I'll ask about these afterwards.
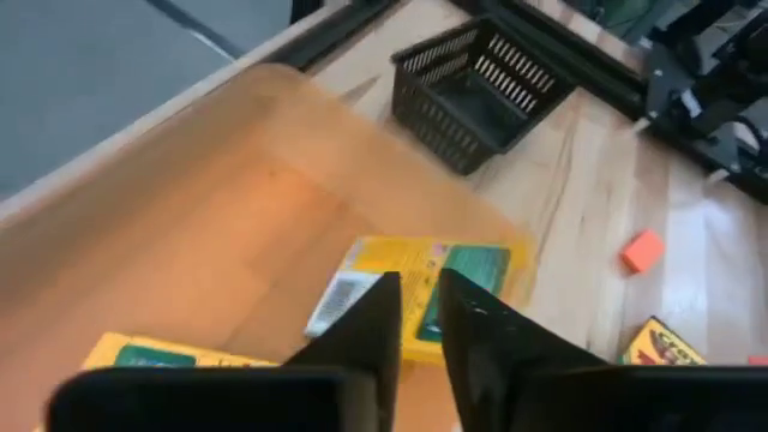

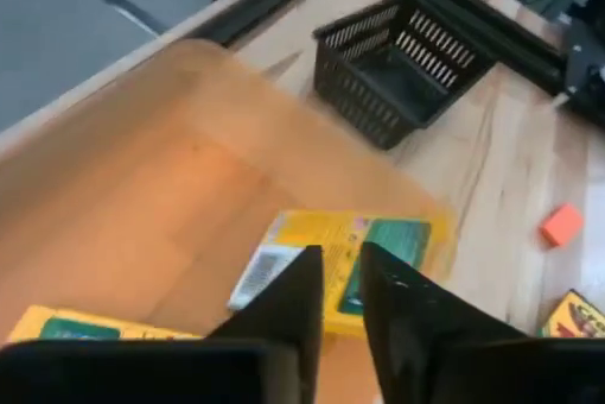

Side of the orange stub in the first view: right.
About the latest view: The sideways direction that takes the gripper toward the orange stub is right.
